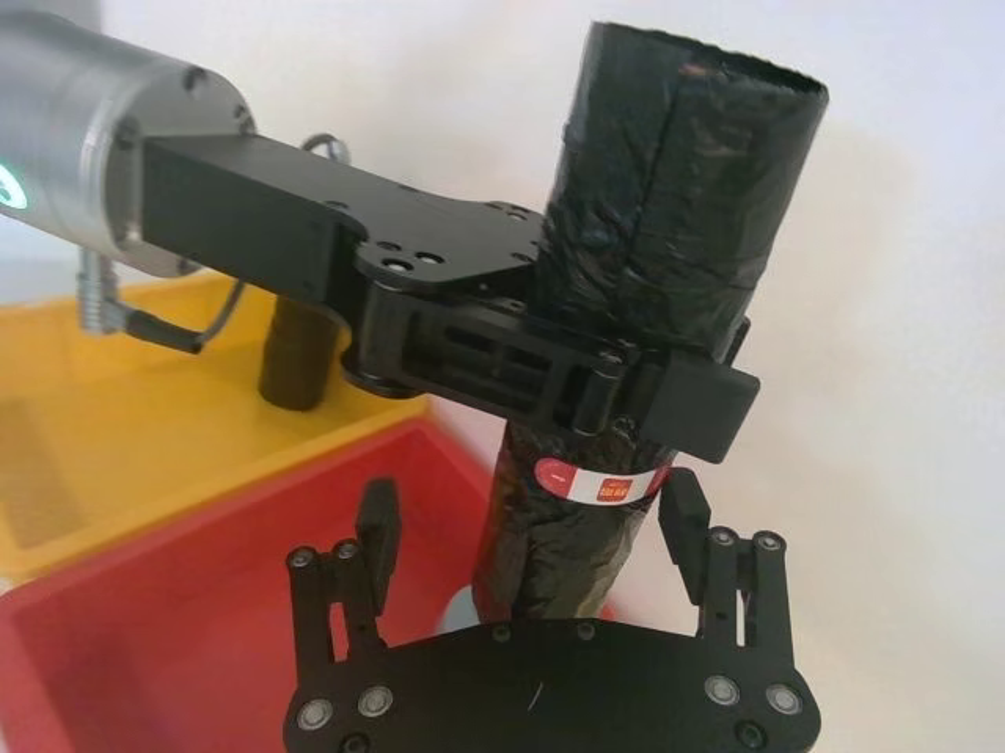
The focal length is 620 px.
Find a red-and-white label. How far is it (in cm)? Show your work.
Pixel: (577, 485)
Opposite edges: (538, 479), (659, 486)
Span in the image = sqrt((659 - 538)**2 + (486 - 479)**2) = 121 px
Real span ~ 2.8 cm
Distance from the camera = focal length * real span / span in the image = 620 * 2.8 / 121 = 14.3 cm
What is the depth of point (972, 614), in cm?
23.1
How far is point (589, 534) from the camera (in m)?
0.150
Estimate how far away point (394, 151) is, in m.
0.375
